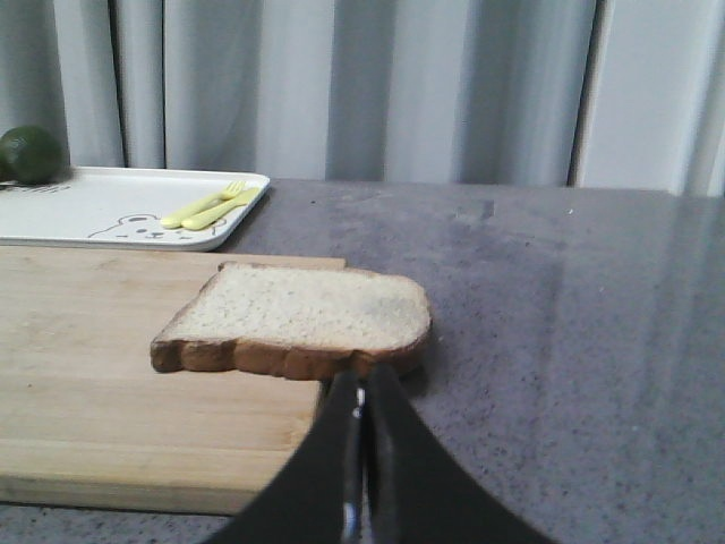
In the comparison between the surface at 20,307 and the surface at 534,256, the closer to the camera is the surface at 20,307.
Seen from the camera, the surface at 64,107 lies at a depth of 762 millimetres.
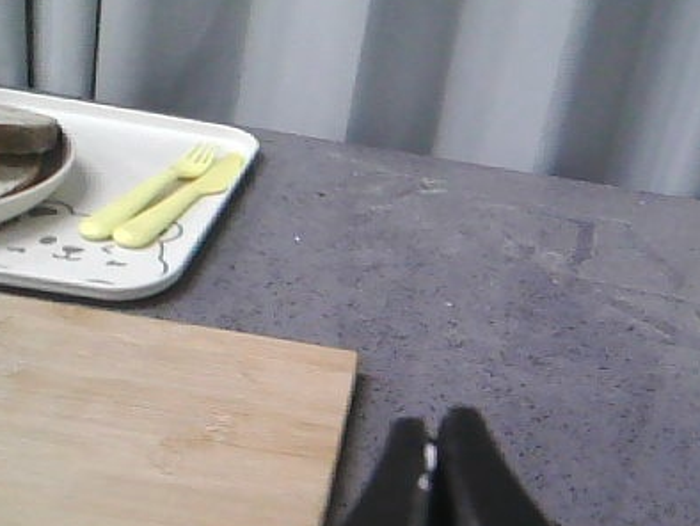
In the comparison between the surface at 455,205 and the surface at 47,439, the closer to the camera is the surface at 47,439.
Seen from the camera, the surface at 620,198 lies at a depth of 729 millimetres.
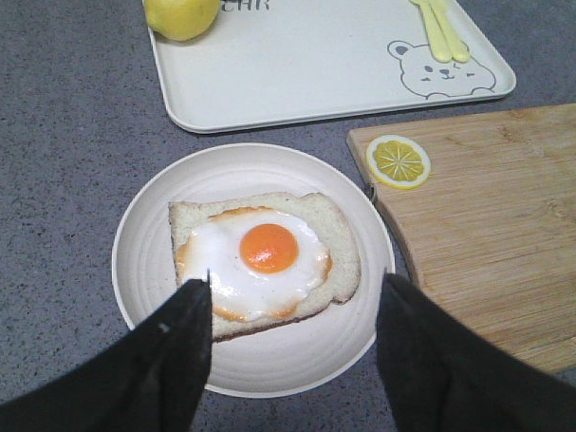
In the comparison between the surface at 261,28 and the surface at 469,419, the closer to the camera is the surface at 469,419.
Seen from the camera, the surface at 454,122 lies at a depth of 449 millimetres.
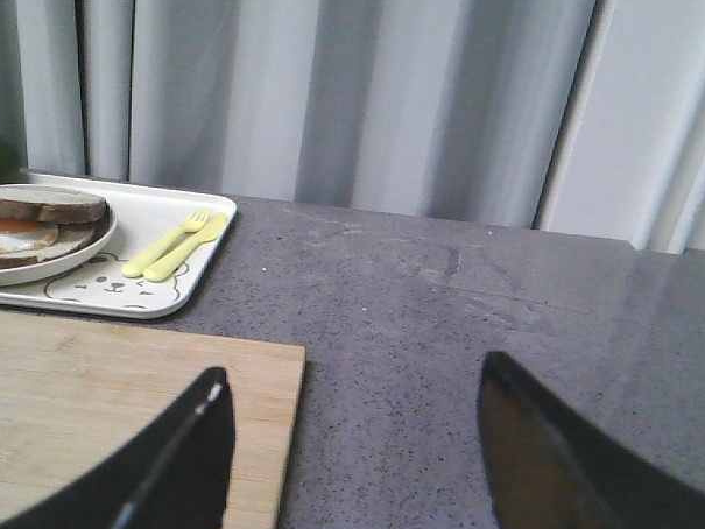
In the comparison between the surface at 184,386 and the surface at 139,187, the closer to the camera is the surface at 184,386.
Seen from the camera, the surface at 272,71 lies at a depth of 711 millimetres.
